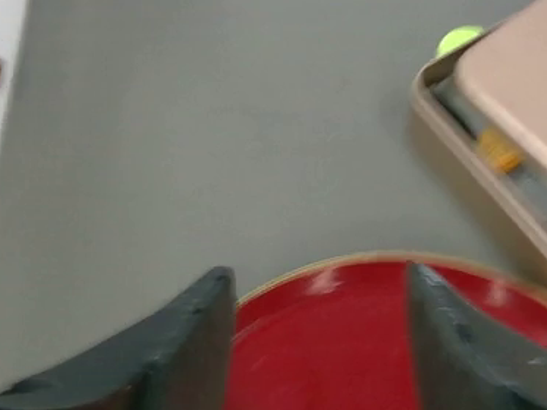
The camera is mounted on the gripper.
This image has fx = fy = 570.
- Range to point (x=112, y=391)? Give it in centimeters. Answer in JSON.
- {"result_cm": 7.1}
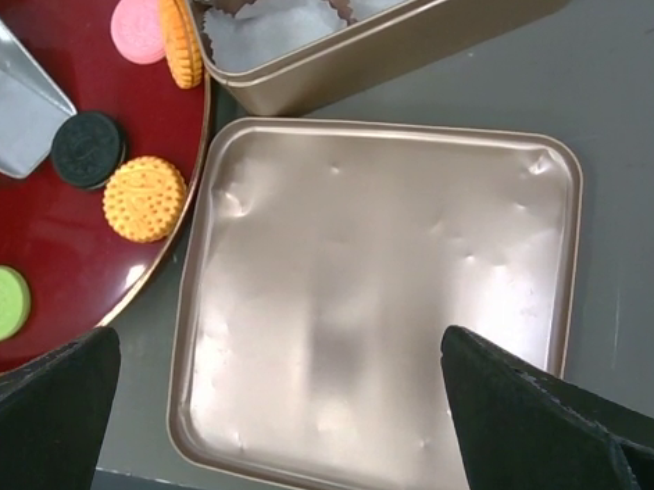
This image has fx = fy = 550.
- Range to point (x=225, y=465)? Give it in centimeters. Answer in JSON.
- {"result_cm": 27.7}
